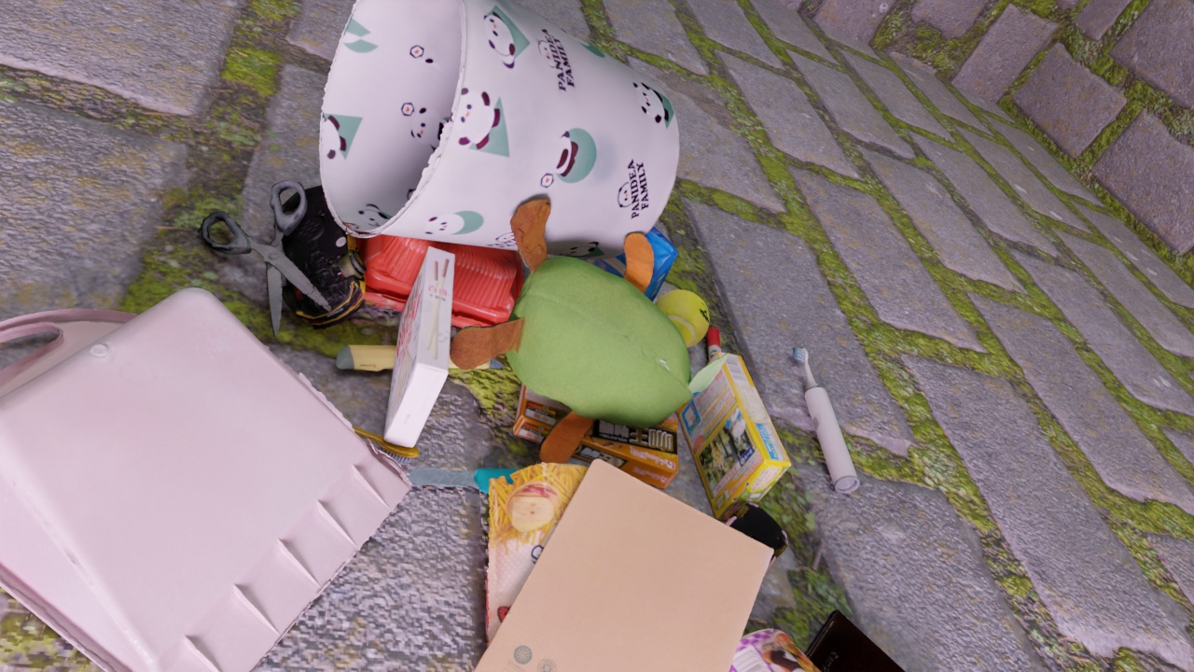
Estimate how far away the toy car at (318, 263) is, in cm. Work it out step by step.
Edge pixels: (316, 186), (327, 327)
Physical size parallel to the image plane ≈ 12.6 cm
Size in pixels = √((327 - 316)² + (327 - 186)²) = 141 px
Focal length ≈ 860 px
Depth = focal length · physical size / size in pixels = 860 · 12.6 / 141 = 76.9 cm
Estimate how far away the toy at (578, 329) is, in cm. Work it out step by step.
Edge pixels: (515, 210), (687, 402)
Physical size parallel to the image plane ≈ 22.1 cm
Size in pixels = √((687 - 515)² + (402 - 210)²) = 258 px
Depth = focal length · physical size / size in pixels = 860 · 22.1 / 258 = 73.7 cm
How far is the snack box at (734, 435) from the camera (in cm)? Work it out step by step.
Edge pixels: (697, 372), (758, 502)
Physical size parallel to the image plane ≈ 13.5 cm
Size in pixels = √((758 - 697)² + (502 - 372)²) = 144 px
Depth = focal length · physical size / size in pixels = 860 · 13.5 / 144 = 80.6 cm
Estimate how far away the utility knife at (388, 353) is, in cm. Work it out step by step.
Edge pixels: (336, 360), (498, 360)
Physical size parallel to the image plane ≈ 14.3 cm
Size in pixels = 498 - 336 = 162 px
Depth = focal length · physical size / size in pixels = 860 · 14.3 / 162 = 75.9 cm
